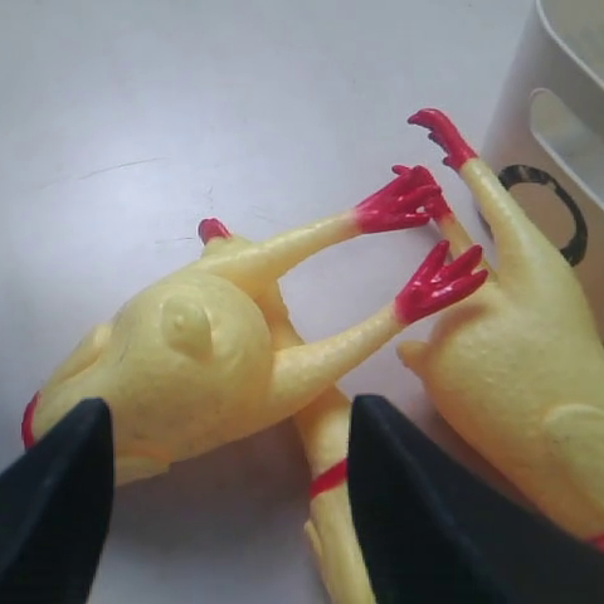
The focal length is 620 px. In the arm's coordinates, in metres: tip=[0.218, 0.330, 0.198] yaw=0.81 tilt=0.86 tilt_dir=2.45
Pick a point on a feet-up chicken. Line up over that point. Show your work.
Feet-up chicken: pixel (514, 365)
Going straight down, the gripper lands at: (254, 548)
Offset right in the image ≈ 0.115 m
Offset up in the image ≈ 0.066 m
Image right, in the arm's axes = (cos(yaw), sin(yaw)) = (cos(0.81), sin(0.81)) = (0.689, 0.724)
Image up, in the arm's axes = (-sin(yaw), cos(yaw)) = (-0.724, 0.689)
Move = offset right * image right + offset up * image up = 0.115 * (0.689, 0.724) + 0.066 * (-0.724, 0.689) = (0.031, 0.129) m
Goal = tip + move = (0.218, 0.330) + (0.031, 0.129) = (0.249, 0.459) m
Distance to move = sqrt(0.031^2 + 0.129^2) = 0.133 m
Lined up before the move (within 0.02 m)? 0.133 >= 0.02, so no
